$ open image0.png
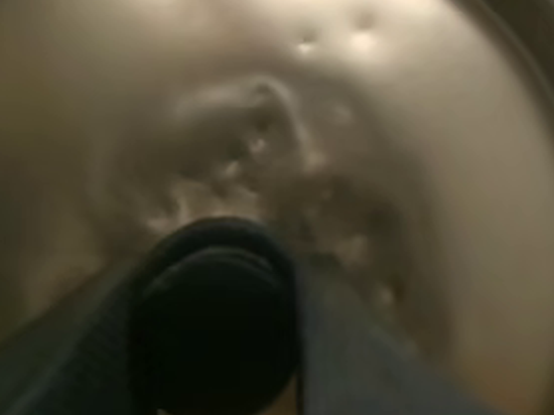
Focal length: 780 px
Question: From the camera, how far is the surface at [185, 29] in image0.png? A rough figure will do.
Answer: approx. 5 inches

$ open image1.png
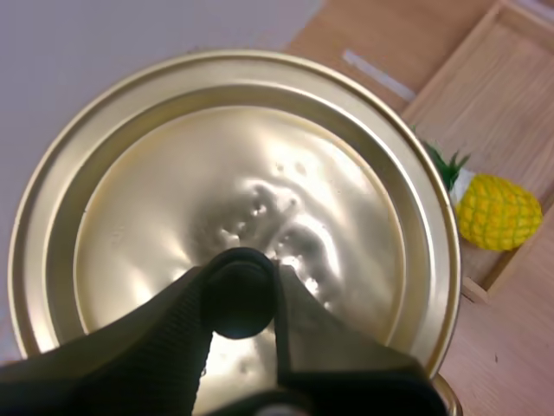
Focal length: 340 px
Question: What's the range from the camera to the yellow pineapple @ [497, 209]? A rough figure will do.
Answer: approx. 10 inches

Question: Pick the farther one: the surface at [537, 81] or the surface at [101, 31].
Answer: the surface at [101, 31]

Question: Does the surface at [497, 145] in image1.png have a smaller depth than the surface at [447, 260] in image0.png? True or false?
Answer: false

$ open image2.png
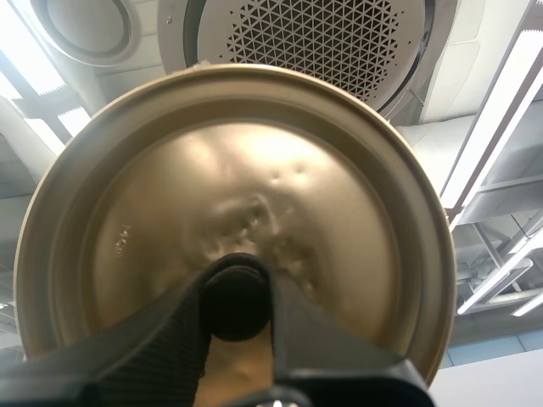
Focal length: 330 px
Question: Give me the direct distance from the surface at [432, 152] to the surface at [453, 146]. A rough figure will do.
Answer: approx. 5 inches

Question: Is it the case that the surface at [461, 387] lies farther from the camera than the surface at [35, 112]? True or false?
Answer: false

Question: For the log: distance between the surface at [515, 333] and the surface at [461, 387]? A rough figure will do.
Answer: approx. 168 inches

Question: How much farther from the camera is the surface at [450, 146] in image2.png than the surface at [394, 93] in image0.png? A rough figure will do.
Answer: 61 inches

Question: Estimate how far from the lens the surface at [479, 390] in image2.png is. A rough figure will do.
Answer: approx. 15 inches

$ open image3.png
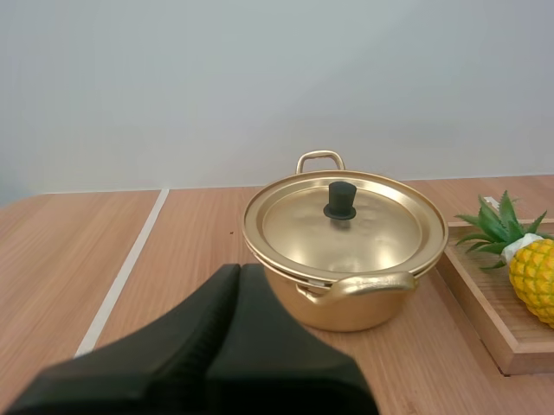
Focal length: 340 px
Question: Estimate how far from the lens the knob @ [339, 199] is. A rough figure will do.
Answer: approx. 11 inches

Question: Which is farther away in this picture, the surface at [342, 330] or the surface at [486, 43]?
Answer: the surface at [486, 43]

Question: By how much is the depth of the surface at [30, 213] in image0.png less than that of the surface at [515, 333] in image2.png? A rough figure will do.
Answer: 139 inches

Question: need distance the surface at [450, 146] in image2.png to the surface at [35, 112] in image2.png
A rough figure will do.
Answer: approx. 70 inches

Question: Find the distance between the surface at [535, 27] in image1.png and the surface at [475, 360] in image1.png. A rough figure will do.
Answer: approx. 13 inches

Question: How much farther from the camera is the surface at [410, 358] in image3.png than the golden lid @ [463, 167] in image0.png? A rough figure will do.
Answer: 5 inches

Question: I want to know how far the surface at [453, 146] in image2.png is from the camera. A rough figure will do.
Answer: approx. 66 inches

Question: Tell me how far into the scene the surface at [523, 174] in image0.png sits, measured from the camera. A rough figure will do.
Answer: approx. 5 inches

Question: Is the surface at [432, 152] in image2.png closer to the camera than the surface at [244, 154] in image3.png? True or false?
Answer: false

